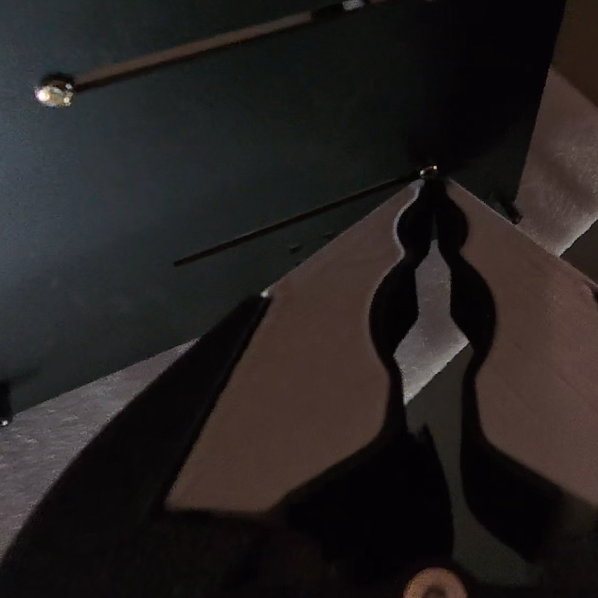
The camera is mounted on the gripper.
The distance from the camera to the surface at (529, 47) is 4 in.
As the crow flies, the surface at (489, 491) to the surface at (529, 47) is 4 in.
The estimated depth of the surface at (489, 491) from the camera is 3 in.
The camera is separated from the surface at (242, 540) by 3 in.
